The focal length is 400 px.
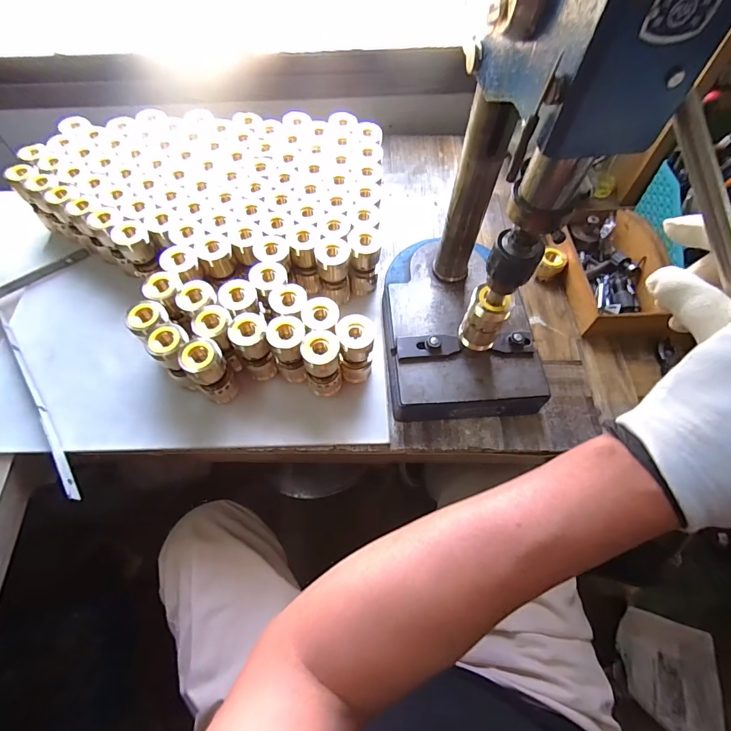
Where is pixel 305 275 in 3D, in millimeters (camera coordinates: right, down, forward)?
(-81, -122, 550)

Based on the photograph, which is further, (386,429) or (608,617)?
(608,617)

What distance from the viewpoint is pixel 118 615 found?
3.190 ft

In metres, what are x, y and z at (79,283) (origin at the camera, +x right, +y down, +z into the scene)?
(-0.408, -0.117, 0.576)

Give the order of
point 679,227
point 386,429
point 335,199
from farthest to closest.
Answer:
point 335,199 → point 386,429 → point 679,227

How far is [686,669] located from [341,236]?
123.0cm

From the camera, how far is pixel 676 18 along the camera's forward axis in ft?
0.569

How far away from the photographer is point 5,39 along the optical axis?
0.631m

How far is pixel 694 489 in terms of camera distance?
0.683 ft

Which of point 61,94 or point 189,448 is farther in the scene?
point 61,94

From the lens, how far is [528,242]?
32.2cm

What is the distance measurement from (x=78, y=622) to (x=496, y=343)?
1109 mm

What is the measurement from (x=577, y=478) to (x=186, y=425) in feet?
1.368

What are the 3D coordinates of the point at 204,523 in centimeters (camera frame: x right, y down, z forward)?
(-22.2, 21.7, 55.4)

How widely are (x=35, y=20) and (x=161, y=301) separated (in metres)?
0.564

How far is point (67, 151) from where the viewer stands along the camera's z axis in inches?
22.70

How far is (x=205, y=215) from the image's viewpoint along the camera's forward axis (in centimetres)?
51.6

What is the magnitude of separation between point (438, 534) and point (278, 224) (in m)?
0.416

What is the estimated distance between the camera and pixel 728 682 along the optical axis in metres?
0.921

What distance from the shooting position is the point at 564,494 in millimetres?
230

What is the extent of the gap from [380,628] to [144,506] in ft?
3.330

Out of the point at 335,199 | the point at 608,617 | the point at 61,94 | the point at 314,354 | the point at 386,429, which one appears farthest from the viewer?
the point at 608,617

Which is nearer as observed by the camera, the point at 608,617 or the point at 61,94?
the point at 61,94
